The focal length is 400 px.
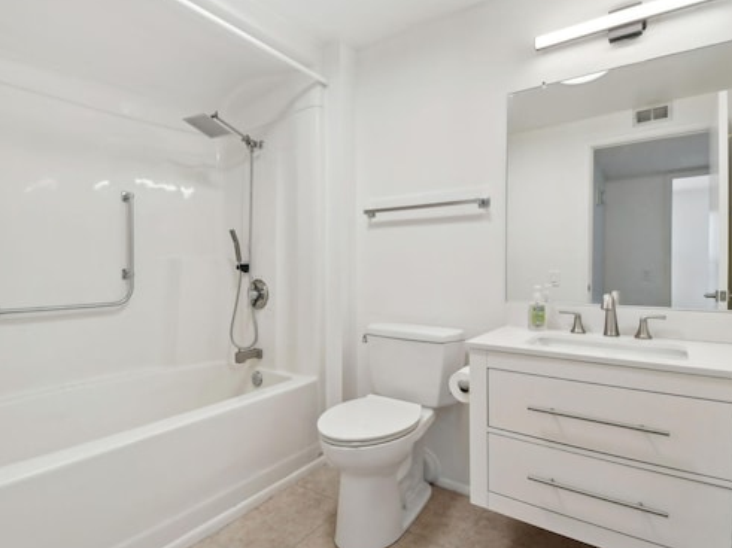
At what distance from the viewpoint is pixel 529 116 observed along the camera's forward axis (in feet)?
5.87

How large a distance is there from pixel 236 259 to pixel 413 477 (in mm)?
1655

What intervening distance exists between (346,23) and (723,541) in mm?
2407

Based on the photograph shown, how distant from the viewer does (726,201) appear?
1.44 m

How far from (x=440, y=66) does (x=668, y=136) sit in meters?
1.02

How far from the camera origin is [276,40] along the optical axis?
1.98 m

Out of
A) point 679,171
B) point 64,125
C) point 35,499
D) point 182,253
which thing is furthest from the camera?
point 182,253

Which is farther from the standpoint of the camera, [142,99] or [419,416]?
[142,99]

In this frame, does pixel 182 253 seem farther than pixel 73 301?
Yes

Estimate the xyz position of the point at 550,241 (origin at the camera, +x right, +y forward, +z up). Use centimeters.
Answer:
(77, 175, 13)

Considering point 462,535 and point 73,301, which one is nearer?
point 462,535

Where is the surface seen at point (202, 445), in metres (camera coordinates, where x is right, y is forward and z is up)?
(-0.66, 1.56, -0.69)

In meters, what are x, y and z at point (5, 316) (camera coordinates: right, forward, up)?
(-1.64, 1.73, -0.19)

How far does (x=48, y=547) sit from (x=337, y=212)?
1753 mm

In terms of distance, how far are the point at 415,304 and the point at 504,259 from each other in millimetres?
488

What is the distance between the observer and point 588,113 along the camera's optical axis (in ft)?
5.56

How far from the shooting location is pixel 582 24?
164 cm

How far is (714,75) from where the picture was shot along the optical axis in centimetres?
148

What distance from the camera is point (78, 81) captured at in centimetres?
201

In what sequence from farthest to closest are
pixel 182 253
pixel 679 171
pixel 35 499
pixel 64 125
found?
pixel 182 253 → pixel 64 125 → pixel 679 171 → pixel 35 499

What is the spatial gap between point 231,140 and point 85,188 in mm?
948

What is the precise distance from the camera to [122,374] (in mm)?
2127

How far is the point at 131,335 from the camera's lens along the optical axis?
2.21 m
